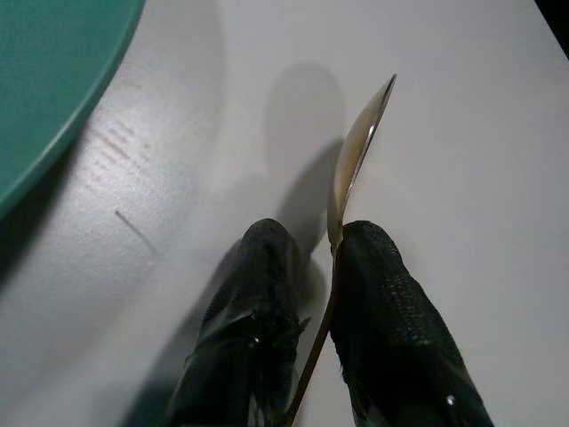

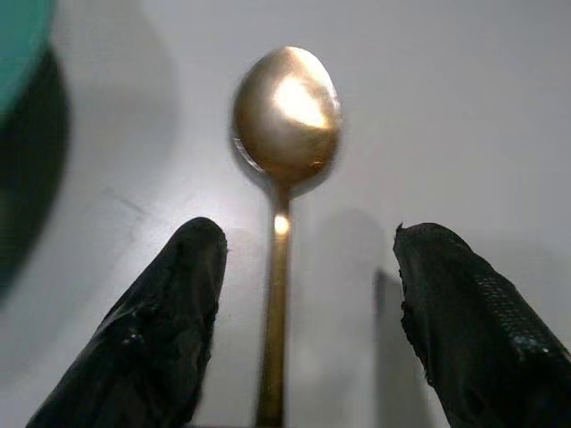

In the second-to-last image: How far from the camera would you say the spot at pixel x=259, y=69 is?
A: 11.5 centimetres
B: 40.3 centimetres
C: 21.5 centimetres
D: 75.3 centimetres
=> A: 11.5 centimetres
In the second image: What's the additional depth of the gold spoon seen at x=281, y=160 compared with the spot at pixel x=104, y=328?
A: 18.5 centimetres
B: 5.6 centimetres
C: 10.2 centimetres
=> B: 5.6 centimetres
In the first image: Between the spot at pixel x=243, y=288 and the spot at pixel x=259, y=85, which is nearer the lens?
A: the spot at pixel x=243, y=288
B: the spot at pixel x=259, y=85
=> A: the spot at pixel x=243, y=288
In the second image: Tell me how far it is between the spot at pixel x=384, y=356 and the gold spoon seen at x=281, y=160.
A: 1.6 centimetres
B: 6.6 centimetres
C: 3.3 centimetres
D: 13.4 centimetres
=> B: 6.6 centimetres
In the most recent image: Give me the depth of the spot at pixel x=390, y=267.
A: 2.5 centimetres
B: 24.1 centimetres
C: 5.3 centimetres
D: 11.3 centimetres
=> D: 11.3 centimetres
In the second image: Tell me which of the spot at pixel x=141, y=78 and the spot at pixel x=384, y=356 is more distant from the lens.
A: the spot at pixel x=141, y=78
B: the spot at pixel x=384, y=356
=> A: the spot at pixel x=141, y=78
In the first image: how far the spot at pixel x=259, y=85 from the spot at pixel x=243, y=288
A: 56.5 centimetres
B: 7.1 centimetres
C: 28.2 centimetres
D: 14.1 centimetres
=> B: 7.1 centimetres
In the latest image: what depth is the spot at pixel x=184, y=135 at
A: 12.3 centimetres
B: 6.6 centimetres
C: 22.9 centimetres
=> A: 12.3 centimetres
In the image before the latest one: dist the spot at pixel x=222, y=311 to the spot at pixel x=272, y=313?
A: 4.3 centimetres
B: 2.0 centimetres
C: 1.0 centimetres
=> C: 1.0 centimetres
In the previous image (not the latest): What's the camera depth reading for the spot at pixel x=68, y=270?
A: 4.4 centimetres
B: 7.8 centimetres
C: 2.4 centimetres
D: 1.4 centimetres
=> B: 7.8 centimetres
